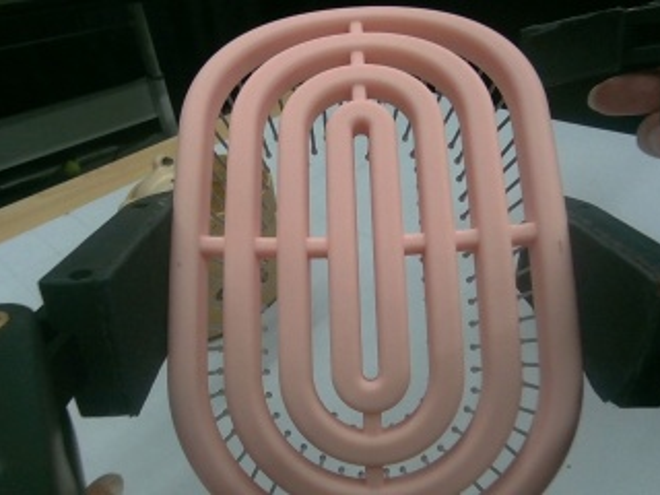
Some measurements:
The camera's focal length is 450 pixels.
the spot at (17, 143) vs the spot at (568, 343) farther ... The spot at (17, 143)
the spot at (71, 149) vs the spot at (306, 326) farther ... The spot at (71, 149)
the spot at (34, 34) vs the spot at (454, 83) farther ... The spot at (34, 34)
the spot at (89, 25) observed depth ... 5.2 feet
Distance (the spot at (71, 149), the spot at (89, 25)) ... 1.5 feet
Distance (the spot at (454, 83), the spot at (306, 326)) ... 0.2 feet
